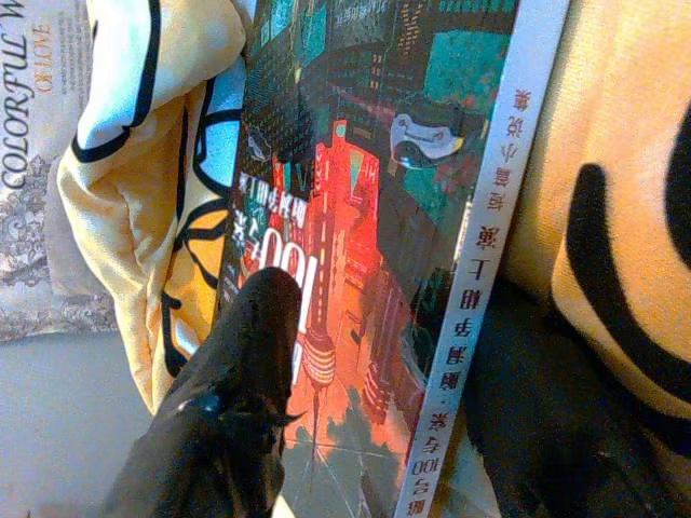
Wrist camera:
the point at 559,79–the cover at 377,215 distance:
4.6 cm
less depth (the point at 308,321 vs the cover at 377,215):
The cover at 377,215
the point at 326,468 camera depth:
12.7 cm
depth reading for the point at 592,421:
6.0 cm
depth of the point at 559,79:
7.0 cm
direct distance the point at 515,454–the point at 308,321:
7.9 cm
